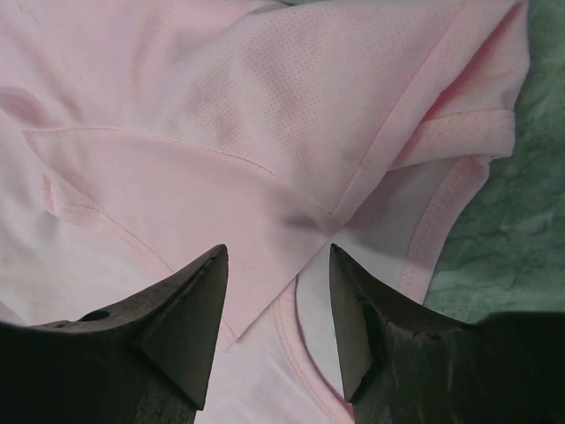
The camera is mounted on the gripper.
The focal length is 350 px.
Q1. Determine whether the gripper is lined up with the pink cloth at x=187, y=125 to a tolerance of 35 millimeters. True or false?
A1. false

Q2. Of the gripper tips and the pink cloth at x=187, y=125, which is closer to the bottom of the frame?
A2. the gripper tips

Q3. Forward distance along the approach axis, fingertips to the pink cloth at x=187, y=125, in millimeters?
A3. 43 millimeters

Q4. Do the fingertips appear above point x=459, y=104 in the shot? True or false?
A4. false

